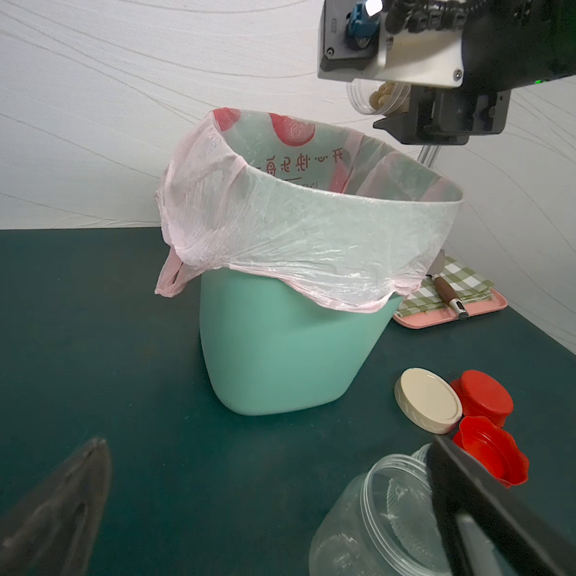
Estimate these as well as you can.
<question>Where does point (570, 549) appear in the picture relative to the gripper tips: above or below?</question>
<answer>Below.</answer>
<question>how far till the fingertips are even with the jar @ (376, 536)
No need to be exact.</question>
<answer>Approximately 0.04 m.</answer>
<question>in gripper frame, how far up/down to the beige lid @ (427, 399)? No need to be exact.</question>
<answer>Down 0.23 m.</answer>
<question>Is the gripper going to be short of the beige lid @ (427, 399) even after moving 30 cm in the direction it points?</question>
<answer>no</answer>
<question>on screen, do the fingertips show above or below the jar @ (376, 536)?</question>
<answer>Above.</answer>
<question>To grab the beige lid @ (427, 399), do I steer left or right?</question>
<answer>Right!</answer>
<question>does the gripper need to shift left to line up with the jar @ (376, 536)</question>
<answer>no</answer>
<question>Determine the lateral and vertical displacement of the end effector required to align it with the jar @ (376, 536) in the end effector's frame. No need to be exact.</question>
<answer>Right 0.07 m; down 0.13 m.</answer>
